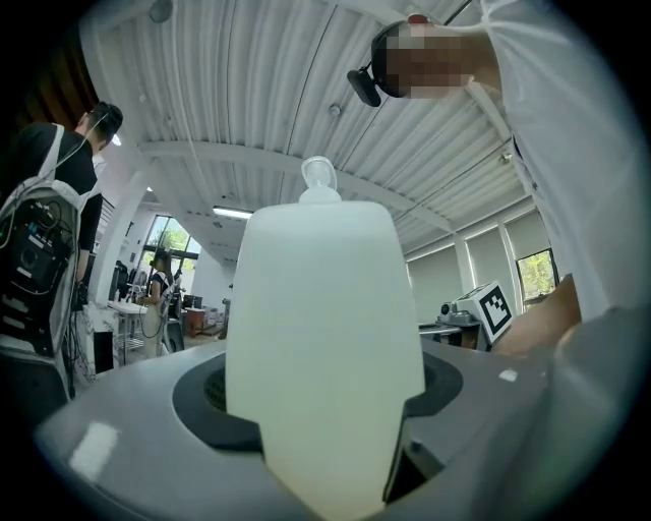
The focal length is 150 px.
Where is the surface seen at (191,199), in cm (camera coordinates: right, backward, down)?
(-267.4, -235.0, -118.0)

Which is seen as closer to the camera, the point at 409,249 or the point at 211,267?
the point at 409,249

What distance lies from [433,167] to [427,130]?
58.2cm

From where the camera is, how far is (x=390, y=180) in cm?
201.7

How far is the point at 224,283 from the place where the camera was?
557.2 centimetres

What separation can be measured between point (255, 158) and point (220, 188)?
1.14m

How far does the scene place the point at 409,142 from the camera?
139.7 cm

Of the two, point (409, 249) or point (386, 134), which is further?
point (409, 249)

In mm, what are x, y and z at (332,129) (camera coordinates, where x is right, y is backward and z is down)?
(59, -1359, -1394)

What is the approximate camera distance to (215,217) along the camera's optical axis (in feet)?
9.75

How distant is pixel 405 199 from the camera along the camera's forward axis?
7.526 ft

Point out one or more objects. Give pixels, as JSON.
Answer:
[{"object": "bottle", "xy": [323, 346]}]

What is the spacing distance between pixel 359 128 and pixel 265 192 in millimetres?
1708

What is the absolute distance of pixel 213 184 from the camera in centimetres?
205.4

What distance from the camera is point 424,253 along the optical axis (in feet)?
12.24

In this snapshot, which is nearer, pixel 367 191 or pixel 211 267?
pixel 367 191

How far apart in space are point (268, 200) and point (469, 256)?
4.26m

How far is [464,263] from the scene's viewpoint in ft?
8.76
